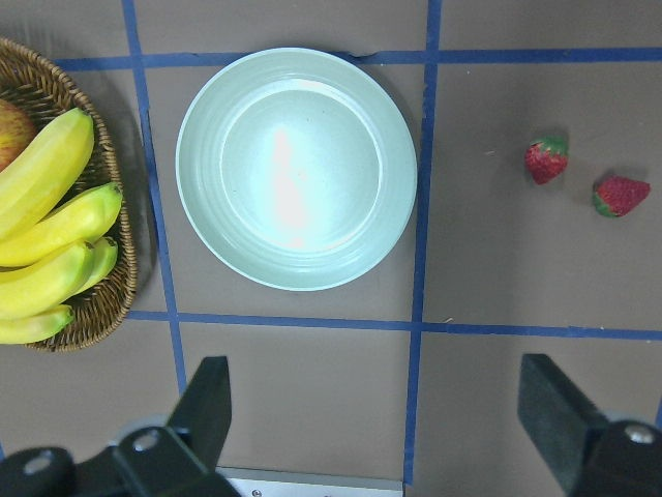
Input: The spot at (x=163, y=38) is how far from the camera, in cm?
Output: Depth: 38.8 cm.
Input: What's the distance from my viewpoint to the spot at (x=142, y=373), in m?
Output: 0.506 m from the camera.
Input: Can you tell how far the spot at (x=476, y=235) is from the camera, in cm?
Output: Around 42.0 cm.
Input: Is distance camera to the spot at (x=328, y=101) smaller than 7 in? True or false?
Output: False.
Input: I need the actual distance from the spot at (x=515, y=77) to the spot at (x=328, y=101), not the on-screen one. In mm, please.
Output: approx 146 mm
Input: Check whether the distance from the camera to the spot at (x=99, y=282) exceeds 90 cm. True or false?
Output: False.
